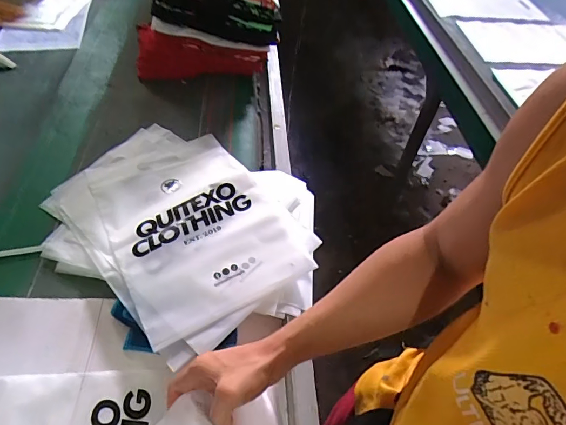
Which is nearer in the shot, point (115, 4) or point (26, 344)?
point (26, 344)

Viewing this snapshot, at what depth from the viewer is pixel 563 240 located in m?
0.235

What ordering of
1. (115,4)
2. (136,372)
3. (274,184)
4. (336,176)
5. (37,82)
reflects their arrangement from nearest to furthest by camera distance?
(136,372) < (274,184) < (37,82) < (115,4) < (336,176)

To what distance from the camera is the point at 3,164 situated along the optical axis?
0.699 metres

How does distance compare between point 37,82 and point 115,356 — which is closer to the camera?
point 115,356

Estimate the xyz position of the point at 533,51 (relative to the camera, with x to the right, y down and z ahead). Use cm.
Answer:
(78.4, -51.0, 128.8)

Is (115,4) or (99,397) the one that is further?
(115,4)

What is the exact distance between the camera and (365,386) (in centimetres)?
56.2

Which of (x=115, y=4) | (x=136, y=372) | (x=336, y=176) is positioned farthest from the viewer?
(x=336, y=176)

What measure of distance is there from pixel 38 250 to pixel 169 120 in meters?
0.358

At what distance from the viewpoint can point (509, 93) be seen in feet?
3.440

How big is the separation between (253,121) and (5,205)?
0.485m

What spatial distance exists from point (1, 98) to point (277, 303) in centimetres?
72.3

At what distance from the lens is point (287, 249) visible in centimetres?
60.2

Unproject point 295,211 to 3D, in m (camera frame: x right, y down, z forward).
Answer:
(0.019, -0.002, 0.655)

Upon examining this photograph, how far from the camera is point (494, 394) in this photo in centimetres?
28.1

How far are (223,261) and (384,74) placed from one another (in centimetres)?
230.5

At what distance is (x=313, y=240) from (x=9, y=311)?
44.1 centimetres

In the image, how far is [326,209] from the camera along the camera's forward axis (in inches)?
70.25

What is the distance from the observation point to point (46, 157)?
717 mm

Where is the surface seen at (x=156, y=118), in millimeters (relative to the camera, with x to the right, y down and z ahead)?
(-269, -199, 815)

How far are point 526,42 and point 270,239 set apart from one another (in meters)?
1.162

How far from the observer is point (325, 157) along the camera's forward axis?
2.038 m
